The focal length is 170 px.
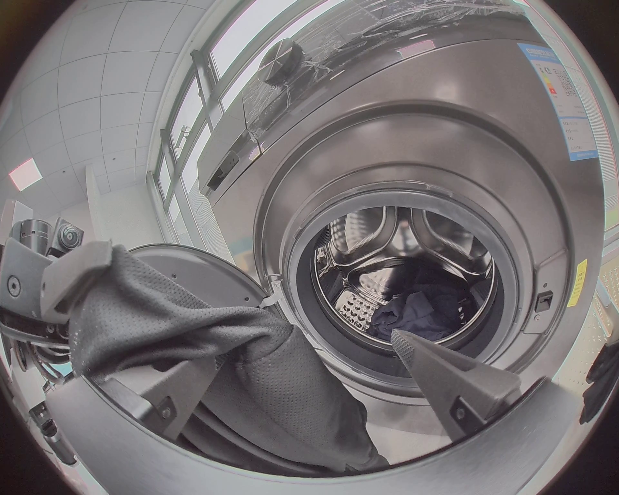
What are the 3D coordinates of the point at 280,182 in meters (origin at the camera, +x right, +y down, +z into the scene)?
(-0.039, -0.082, 0.205)

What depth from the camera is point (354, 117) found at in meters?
0.13

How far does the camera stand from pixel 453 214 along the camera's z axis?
4.48 inches

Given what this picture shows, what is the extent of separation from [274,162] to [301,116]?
6.5 centimetres

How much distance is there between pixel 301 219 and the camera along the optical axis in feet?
0.70

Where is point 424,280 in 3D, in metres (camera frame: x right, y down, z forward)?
(0.326, 0.096, 0.419)

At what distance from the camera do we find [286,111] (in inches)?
5.94

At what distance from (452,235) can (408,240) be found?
113 millimetres

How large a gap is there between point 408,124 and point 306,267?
9.20 inches

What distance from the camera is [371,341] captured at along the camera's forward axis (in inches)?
12.16

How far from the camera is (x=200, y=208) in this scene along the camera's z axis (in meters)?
1.94

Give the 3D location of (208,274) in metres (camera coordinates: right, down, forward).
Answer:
(-0.164, 0.044, 0.243)

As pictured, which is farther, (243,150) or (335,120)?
(243,150)

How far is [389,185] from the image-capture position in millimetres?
139

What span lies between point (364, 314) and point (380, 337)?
0.15 meters

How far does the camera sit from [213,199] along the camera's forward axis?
0.31 metres

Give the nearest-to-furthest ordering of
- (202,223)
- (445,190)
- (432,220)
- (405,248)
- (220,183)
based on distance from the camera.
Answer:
1. (445,190)
2. (220,183)
3. (432,220)
4. (405,248)
5. (202,223)

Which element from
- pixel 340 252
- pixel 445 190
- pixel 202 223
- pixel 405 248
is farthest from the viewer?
pixel 202 223

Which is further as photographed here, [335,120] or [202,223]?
[202,223]

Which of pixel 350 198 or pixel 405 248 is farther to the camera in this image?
pixel 405 248

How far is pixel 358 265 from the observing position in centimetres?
52.5

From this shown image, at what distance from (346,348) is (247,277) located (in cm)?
23.3

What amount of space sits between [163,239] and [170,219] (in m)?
0.43
